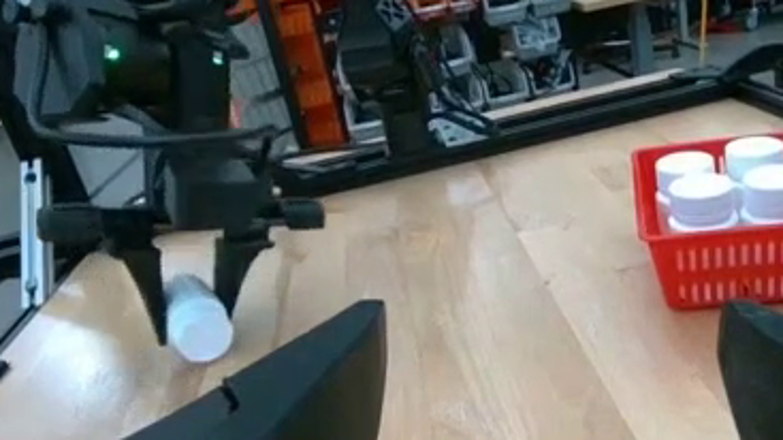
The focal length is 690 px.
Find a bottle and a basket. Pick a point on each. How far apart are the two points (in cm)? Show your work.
Bottle: at (197, 319), depth ≈ 45.6 cm
Basket: at (766, 265), depth ≈ 39.1 cm
Difference across the image ≈ 35.4 cm
Depth difference = 45.6 - 39.1 = 6.5 cm
Straight-line distance = sqrt(difference across the image^2 + depth difference^2) = sqrt(35.4^2 + 6.5^2) = 36.0 cm
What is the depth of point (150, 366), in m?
0.48
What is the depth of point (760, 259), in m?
0.39
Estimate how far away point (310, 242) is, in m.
0.63
